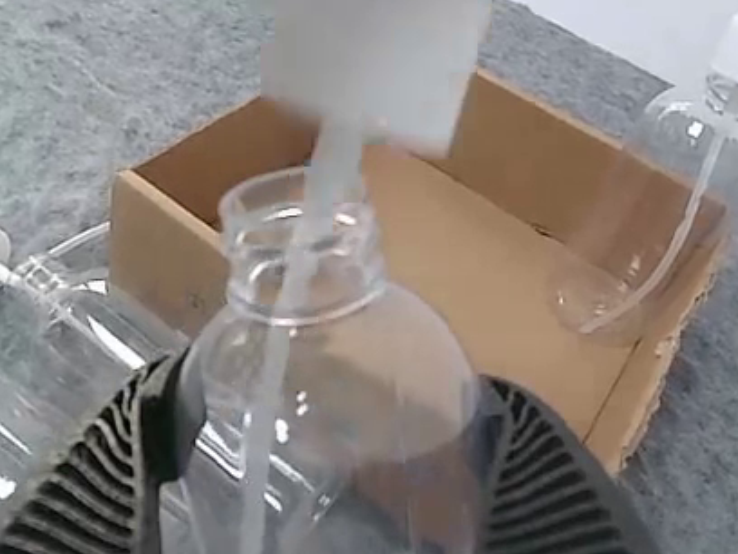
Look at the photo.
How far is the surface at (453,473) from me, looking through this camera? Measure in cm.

11.2 cm

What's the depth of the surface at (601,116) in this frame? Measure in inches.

16.6 in

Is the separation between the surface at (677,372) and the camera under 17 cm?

no

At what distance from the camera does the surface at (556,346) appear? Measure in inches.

12.1 in

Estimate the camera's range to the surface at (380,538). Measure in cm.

11.6 cm

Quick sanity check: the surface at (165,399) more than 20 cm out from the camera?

no

